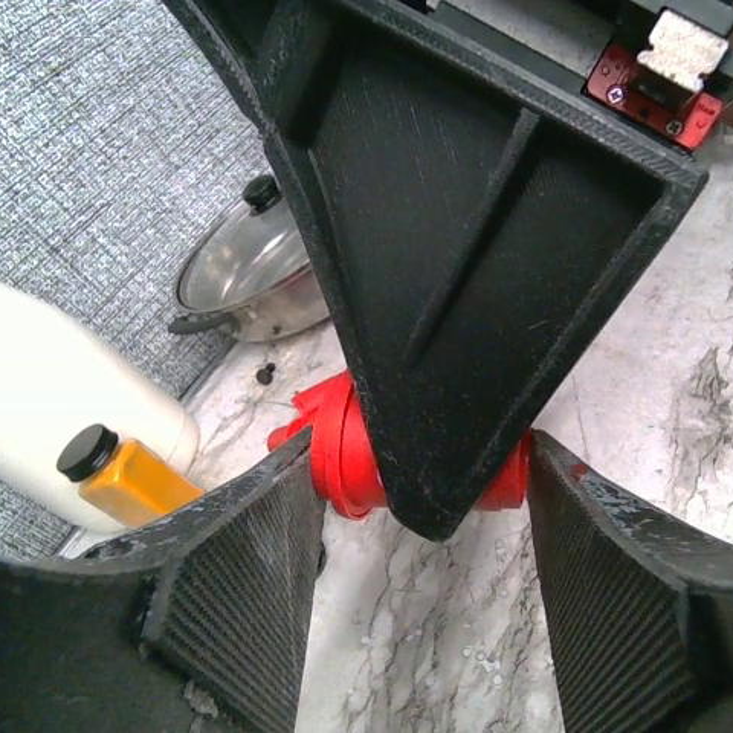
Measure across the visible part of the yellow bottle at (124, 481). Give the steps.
Actual span ≈ 5.3 cm
Endpoints: (102, 511), (149, 450)
Span in the image = sqrt((149 - 102)^2 + (511 - 450)^2) = 77 px
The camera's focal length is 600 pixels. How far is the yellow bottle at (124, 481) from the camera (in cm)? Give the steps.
Depth = focal length * actual span / span in the image = 600 * 5.3 / 77 = 41.3 cm
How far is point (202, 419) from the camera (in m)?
0.584
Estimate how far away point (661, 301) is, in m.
0.402
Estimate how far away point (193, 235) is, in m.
0.692
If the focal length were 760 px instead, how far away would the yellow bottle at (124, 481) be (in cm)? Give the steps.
Depth = focal length * actual span / span in the image = 760 * 5.3 / 77 = 52.3 cm
